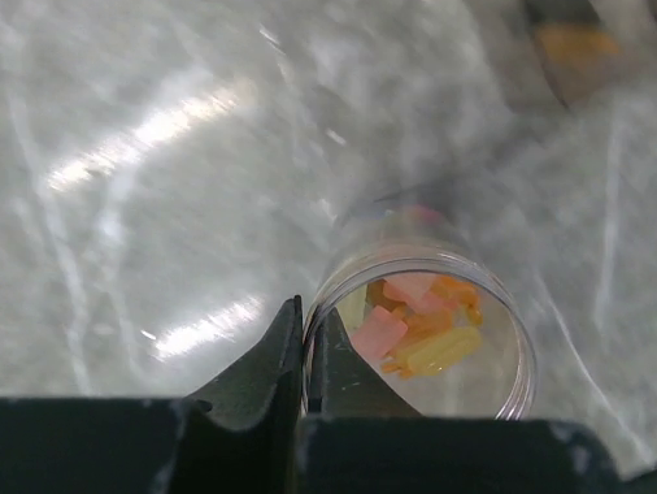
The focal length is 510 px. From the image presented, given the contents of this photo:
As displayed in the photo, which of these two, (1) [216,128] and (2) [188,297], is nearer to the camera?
(1) [216,128]

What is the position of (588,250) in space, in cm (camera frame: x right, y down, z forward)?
(13.7, 0.2, 26.4)

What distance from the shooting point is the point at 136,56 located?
9.30 inches

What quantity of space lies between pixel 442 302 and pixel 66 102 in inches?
7.69

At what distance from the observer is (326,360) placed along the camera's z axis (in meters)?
0.100

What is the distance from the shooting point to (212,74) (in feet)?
0.784

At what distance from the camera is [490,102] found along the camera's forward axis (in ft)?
0.802

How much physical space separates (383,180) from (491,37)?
0.083m

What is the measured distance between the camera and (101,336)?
27.0cm

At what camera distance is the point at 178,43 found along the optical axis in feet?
0.772

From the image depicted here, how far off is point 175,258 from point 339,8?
144mm

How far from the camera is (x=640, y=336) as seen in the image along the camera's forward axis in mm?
277

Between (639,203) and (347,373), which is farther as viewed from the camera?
(639,203)

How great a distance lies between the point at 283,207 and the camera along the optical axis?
10.04 inches

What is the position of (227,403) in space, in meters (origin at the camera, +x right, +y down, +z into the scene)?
(-0.015, 0.024, 0.078)

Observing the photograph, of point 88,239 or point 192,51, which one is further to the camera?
point 88,239

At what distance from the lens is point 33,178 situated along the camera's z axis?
0.816 ft

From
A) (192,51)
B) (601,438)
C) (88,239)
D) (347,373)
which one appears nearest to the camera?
(347,373)

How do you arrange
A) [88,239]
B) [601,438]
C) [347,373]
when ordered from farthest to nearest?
[601,438]
[88,239]
[347,373]

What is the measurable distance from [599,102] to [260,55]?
0.542 ft

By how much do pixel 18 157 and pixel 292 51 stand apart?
0.465 ft

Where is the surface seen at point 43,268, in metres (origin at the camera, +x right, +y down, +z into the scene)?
(-0.146, 0.011, 0.260)

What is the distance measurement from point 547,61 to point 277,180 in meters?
0.141
